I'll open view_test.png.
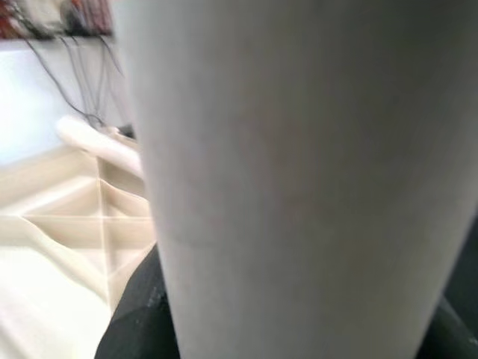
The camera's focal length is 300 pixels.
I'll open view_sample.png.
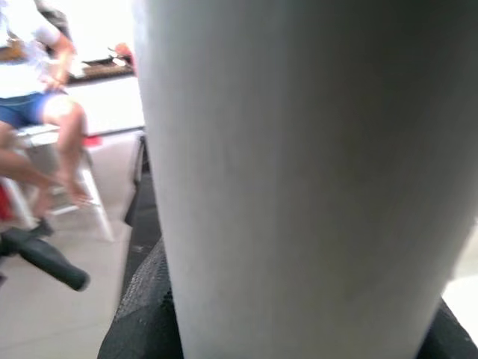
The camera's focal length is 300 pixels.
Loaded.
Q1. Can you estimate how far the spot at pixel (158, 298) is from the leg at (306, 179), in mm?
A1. 41 mm

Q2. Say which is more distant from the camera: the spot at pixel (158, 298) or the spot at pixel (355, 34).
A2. The spot at pixel (158, 298)

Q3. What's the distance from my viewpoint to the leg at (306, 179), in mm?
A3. 47 mm

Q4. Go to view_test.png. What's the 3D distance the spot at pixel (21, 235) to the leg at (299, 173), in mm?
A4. 423 mm

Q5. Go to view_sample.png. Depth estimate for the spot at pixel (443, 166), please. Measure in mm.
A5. 46 mm

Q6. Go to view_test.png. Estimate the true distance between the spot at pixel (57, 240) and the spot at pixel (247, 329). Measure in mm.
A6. 368 mm

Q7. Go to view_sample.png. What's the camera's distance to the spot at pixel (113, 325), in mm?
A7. 59 mm

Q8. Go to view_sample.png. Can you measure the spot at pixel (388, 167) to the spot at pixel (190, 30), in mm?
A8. 35 mm

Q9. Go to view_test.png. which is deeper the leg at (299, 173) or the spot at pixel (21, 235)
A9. The spot at pixel (21, 235)

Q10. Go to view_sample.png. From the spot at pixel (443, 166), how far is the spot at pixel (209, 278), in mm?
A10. 44 mm

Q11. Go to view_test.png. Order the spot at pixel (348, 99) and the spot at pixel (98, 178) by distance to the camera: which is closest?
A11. The spot at pixel (348, 99)

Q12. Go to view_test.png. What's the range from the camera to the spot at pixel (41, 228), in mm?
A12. 361 mm

